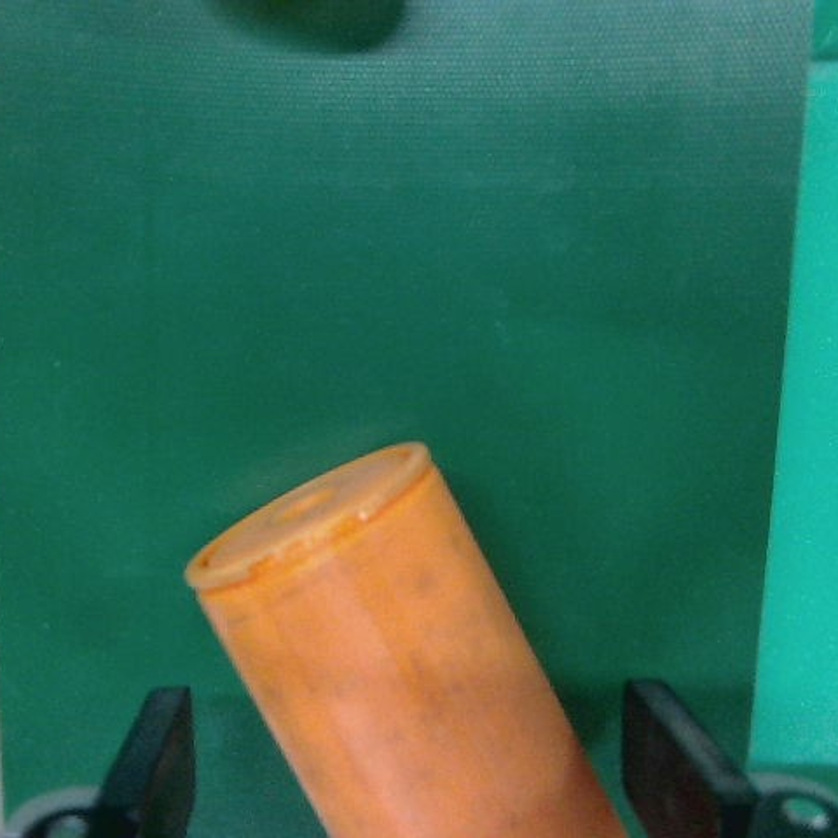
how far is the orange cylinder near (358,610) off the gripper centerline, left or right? Left by 0.4 in
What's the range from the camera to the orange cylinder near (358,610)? 4.9 in
